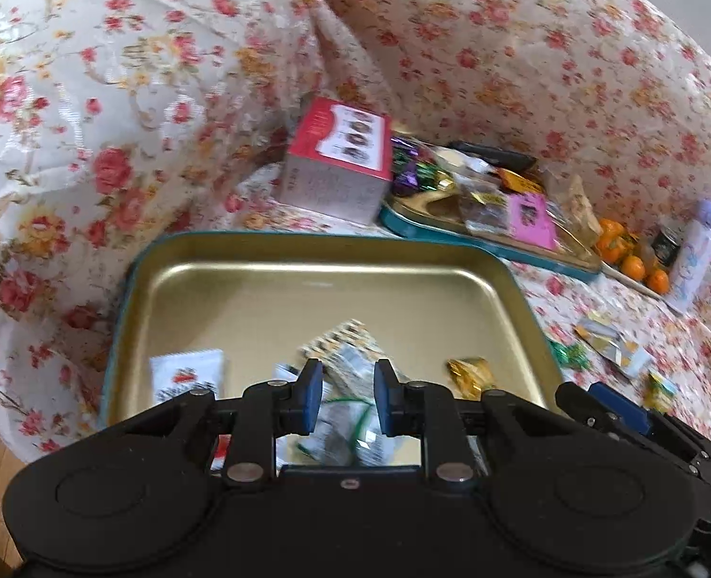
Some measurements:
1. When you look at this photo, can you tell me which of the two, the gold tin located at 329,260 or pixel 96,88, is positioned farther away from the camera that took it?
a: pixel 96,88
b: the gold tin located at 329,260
b
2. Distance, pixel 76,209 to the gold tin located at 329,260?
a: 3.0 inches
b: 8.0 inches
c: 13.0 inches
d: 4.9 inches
b
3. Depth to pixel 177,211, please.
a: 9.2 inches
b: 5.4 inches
a
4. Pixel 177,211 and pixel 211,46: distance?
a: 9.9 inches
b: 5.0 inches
b
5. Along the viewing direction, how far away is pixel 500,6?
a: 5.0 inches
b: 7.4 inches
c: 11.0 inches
c
